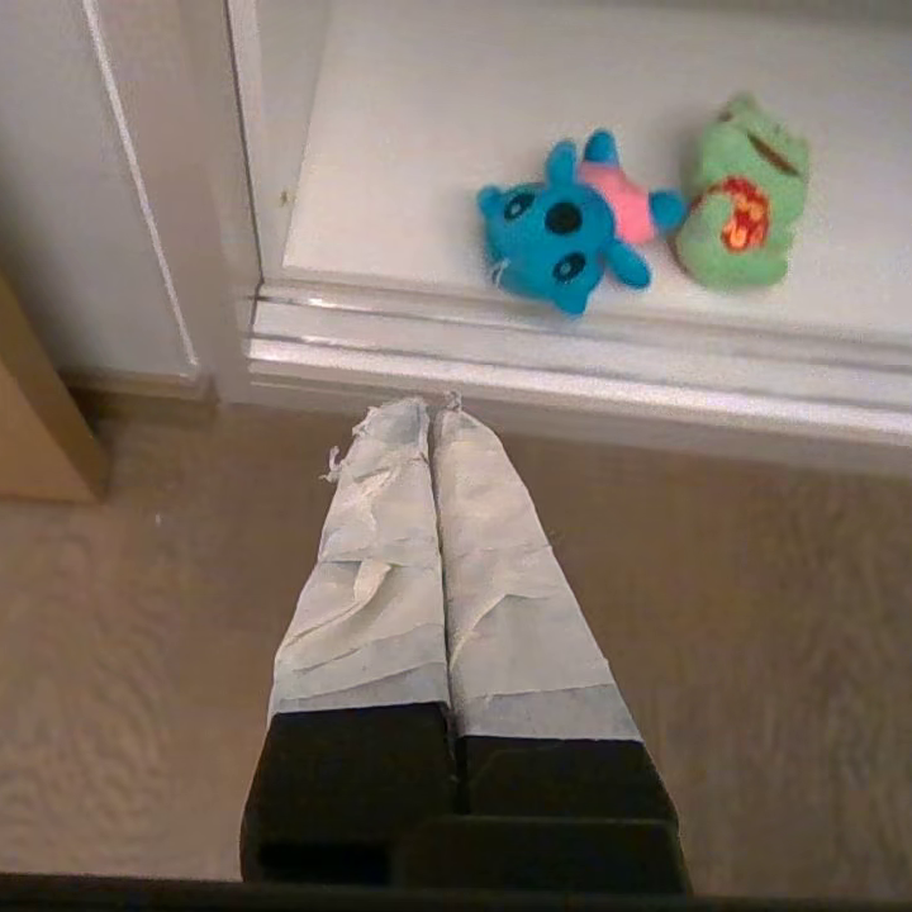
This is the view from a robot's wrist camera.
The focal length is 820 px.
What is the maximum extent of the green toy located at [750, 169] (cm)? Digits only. 16.3
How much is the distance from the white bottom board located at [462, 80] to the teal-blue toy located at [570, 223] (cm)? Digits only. 26.5
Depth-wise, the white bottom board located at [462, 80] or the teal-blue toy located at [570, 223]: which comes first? teal-blue toy
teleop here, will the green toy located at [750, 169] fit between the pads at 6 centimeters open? no
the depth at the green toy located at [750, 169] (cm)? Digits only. 71.9
